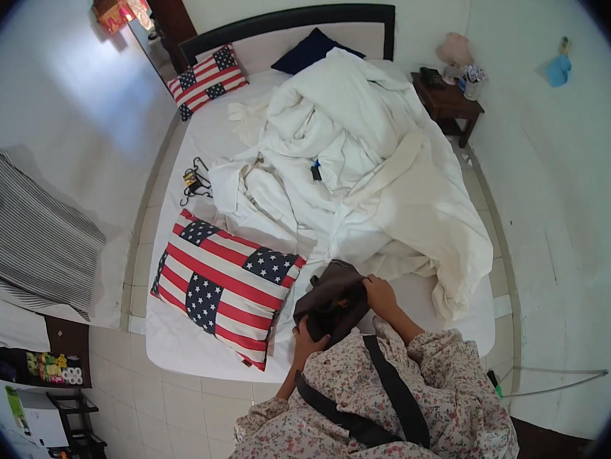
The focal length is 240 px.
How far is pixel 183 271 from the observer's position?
0.711 meters

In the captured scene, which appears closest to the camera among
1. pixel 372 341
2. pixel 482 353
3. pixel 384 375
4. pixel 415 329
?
pixel 384 375

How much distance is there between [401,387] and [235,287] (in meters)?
0.561

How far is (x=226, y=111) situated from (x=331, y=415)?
1.592 meters

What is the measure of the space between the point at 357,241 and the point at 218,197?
0.605 metres

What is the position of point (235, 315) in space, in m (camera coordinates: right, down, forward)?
(-0.214, 0.262, 0.658)

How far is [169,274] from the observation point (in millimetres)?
739

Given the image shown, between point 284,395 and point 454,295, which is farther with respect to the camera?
point 454,295

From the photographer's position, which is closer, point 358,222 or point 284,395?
point 284,395

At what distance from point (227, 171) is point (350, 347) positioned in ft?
2.712

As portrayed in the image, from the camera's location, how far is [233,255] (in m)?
0.706

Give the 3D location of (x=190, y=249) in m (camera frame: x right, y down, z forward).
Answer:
(-0.392, 0.067, 0.734)

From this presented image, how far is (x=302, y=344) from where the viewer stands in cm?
54.2

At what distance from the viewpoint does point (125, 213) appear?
1644 mm

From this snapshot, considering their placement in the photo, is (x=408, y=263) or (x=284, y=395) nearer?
(x=284, y=395)

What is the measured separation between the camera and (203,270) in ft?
2.274

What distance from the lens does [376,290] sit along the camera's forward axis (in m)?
0.581

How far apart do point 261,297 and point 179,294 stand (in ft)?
0.980

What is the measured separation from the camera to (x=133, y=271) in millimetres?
1669

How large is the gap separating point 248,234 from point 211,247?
0.165 m

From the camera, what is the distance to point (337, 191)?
851 mm

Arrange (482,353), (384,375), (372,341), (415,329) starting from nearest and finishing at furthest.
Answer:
(384,375), (372,341), (415,329), (482,353)

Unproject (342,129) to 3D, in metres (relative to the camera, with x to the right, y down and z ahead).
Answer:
(0.143, -0.382, 0.838)
